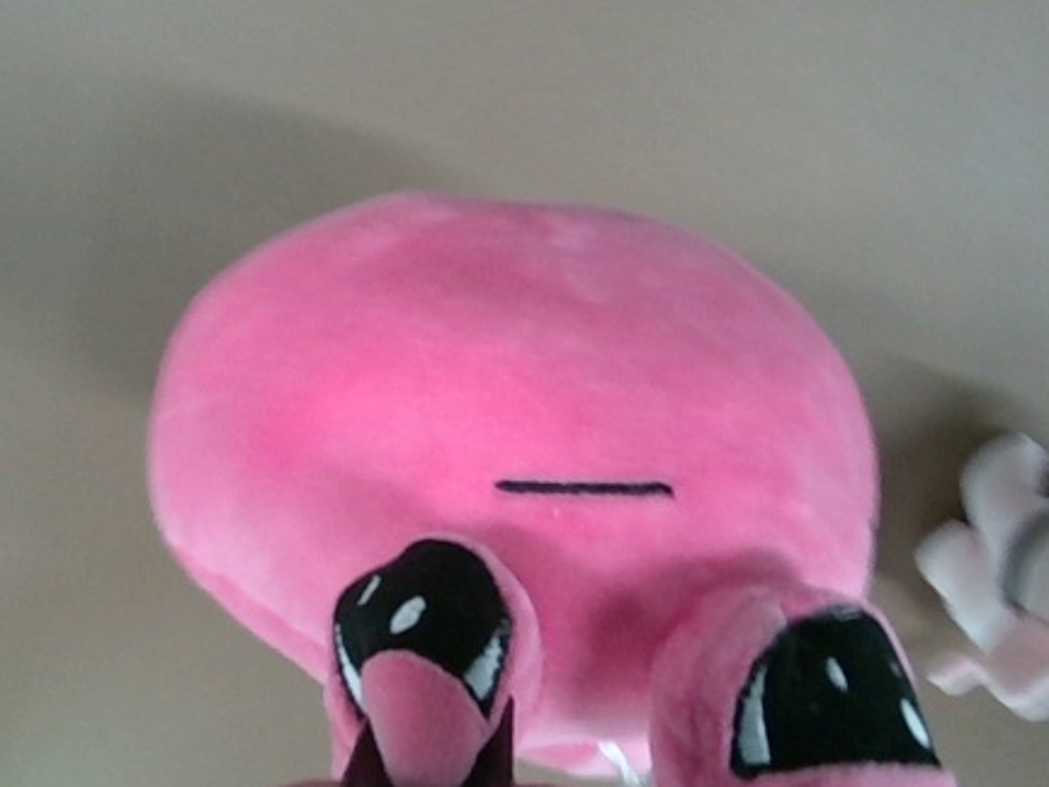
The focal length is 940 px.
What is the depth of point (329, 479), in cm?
19.6
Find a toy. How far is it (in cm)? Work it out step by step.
Pixel: (564, 453)
Opposite edges: (266, 639), (876, 493)
Span in the image = √((876 - 266)² + (639 - 493)²) = 627 px
Real span ≈ 14.0 cm
Depth = focal length × real span / span in the image = 940 × 14.0 / 627 = 21.0 cm
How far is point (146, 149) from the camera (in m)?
0.43
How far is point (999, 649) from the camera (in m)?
0.44
